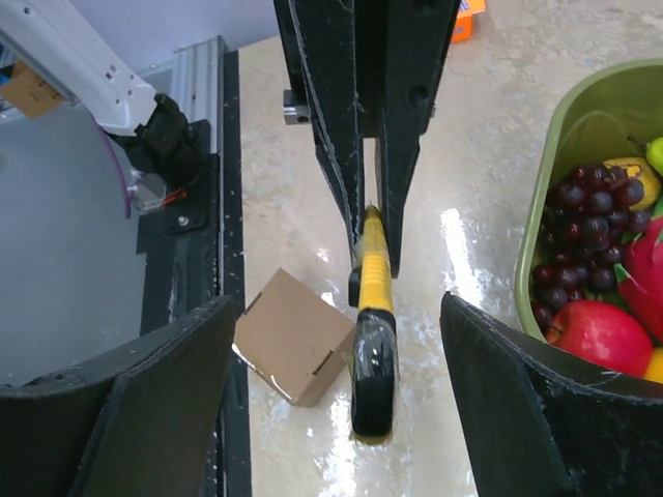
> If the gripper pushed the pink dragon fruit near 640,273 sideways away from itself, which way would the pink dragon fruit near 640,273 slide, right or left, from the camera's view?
Right.
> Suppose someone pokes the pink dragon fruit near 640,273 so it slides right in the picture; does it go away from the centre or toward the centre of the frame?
Away from the centre.
